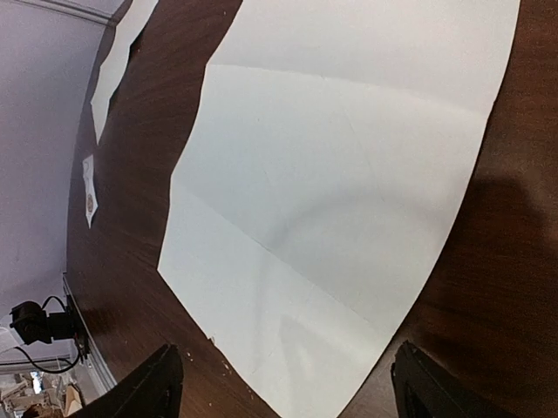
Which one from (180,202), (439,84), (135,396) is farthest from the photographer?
(180,202)

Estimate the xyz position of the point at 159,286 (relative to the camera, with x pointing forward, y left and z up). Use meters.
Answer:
(0.236, 0.107, -0.069)

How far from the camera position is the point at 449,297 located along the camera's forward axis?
0.095 meters

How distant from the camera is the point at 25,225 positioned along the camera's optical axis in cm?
54.8

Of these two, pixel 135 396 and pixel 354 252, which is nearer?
pixel 135 396

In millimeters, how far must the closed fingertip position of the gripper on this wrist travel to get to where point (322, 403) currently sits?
59

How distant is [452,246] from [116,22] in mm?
720

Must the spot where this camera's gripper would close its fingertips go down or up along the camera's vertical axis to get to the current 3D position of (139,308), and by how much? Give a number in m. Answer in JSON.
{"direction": "down", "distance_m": 0.051}

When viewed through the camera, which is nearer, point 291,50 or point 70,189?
point 291,50

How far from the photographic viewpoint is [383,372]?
0.109m

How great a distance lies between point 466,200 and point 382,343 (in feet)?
0.219

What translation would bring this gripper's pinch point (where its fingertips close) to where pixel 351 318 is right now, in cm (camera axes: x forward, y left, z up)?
(2.9, -2.8, 0.6)

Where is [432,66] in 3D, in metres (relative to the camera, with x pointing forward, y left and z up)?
(0.102, -0.062, 0.058)

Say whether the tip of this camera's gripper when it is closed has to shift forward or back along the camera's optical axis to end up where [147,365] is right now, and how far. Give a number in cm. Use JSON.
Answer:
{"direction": "back", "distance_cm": 1.8}

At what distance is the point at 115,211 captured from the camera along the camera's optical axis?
326mm

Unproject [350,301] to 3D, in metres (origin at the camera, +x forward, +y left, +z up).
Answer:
(0.123, -0.029, -0.041)

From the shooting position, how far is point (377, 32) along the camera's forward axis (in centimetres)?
11.9

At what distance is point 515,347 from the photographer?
0.075 m

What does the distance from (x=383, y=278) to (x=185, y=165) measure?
0.166 metres

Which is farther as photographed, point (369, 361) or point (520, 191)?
point (369, 361)

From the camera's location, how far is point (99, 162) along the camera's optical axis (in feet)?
1.303

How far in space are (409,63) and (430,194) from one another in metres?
0.058

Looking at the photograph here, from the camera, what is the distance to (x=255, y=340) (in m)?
0.158

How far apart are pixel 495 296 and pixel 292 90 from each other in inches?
5.37

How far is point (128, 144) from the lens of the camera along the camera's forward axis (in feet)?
1.017

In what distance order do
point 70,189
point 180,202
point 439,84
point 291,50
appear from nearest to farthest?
1. point 439,84
2. point 291,50
3. point 180,202
4. point 70,189

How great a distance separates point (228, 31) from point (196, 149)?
9.5 centimetres
